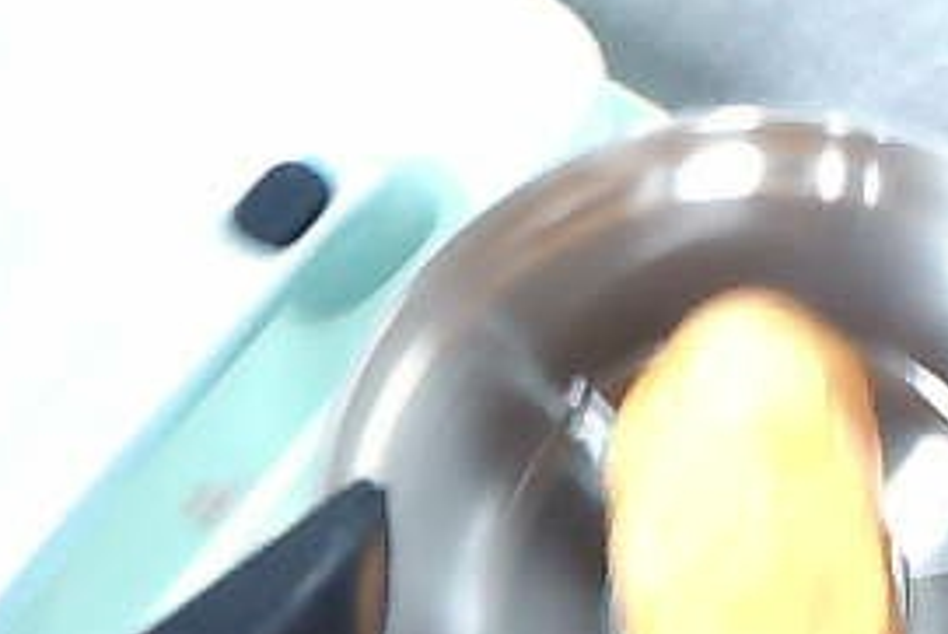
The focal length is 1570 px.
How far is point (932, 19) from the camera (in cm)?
47.7
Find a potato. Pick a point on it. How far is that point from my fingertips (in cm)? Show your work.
Where the fingertips would meet: pixel (722, 528), depth ~ 12.3 cm
Potato: pixel (746, 555), depth ~ 26.3 cm
Forward = object depth - fingertip depth = 26.3 - 12.3 = 14.0 cm
Right of the fingertips ~ 0.5 cm
Down from the fingertips ~ 3.8 cm
Total distance = sqrt(forward**2 + right**2 + down**2) = sqrt(14.0**2 + 0.5**2 + 3.8**2) = 14.5 cm
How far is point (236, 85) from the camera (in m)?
0.363
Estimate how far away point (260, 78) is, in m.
0.364
